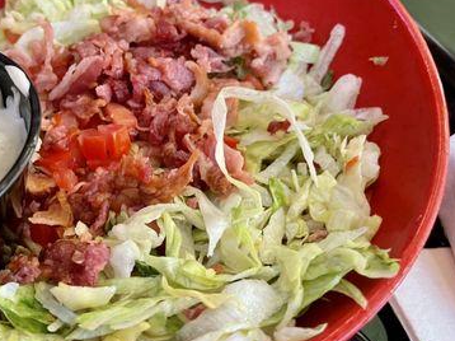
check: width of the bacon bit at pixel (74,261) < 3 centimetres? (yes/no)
yes
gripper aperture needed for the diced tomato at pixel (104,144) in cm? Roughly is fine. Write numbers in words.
one centimetre
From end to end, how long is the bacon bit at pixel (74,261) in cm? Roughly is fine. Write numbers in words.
two centimetres
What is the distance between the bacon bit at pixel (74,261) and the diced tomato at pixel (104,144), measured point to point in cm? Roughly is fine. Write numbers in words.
four centimetres
